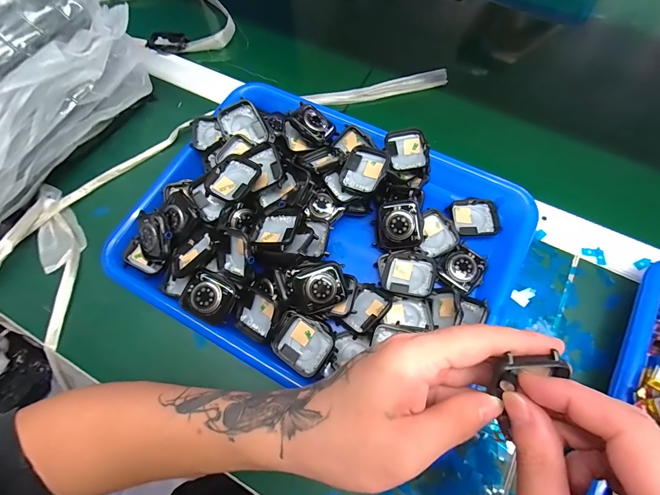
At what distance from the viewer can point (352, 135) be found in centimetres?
32.2

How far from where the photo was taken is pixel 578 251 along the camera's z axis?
29.9 cm

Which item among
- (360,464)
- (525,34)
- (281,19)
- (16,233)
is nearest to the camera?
(360,464)

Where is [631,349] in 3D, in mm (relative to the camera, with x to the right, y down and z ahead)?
(227, 77, 241)

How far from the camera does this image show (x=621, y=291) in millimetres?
285

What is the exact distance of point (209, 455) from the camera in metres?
0.185

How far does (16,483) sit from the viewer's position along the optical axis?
0.644 feet

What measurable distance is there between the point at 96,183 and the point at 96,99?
0.087 m

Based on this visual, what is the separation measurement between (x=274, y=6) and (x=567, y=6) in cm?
185.7

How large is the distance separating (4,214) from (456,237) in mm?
429

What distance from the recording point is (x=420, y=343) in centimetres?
15.9

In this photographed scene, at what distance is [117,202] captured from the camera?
0.350m

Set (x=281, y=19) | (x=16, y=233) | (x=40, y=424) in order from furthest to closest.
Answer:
(x=281, y=19), (x=16, y=233), (x=40, y=424)

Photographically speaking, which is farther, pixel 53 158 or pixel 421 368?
pixel 53 158

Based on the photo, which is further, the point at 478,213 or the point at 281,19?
the point at 281,19

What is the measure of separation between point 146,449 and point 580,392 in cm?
23.4

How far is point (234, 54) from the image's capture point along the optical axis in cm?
44.5

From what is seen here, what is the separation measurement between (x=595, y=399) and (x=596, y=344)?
17.8 cm

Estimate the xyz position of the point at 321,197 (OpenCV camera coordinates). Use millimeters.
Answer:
(-8, -46, 295)

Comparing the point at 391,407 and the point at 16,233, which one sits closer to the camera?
the point at 391,407

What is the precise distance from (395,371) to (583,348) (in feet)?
0.726

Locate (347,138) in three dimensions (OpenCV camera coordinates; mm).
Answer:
(18, -110, 322)

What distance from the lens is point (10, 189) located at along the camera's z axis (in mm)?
303
